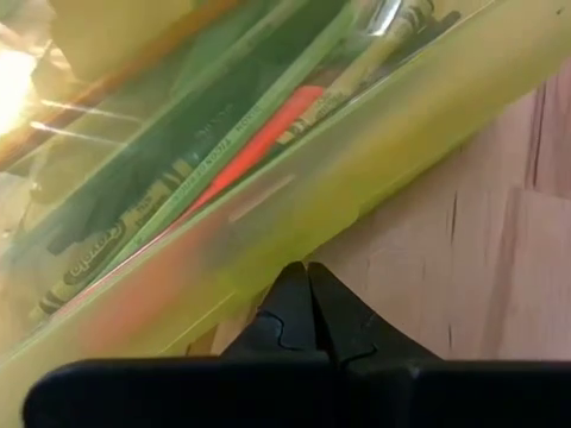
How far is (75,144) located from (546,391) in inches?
7.10

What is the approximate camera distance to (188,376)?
34 mm

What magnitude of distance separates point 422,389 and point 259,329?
1.27 inches

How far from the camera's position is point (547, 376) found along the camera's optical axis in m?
0.04

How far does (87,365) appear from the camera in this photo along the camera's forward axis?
34 mm

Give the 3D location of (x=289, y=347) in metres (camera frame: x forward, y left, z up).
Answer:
(0.061, -0.001, -0.021)

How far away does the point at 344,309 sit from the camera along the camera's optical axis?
76mm

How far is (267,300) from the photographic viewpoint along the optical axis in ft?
0.26

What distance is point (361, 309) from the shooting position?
0.248 ft

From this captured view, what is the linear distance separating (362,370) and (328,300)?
24 mm

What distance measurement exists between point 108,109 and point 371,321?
0.494 feet

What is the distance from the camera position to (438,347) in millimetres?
133

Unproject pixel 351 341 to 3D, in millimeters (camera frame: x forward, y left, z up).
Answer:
(64, -11, -21)

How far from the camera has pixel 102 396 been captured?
0.111 ft

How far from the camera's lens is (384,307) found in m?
0.14

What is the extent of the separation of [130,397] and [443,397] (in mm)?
30

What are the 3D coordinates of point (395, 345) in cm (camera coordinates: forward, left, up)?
(6.2, -1.8, -2.1)
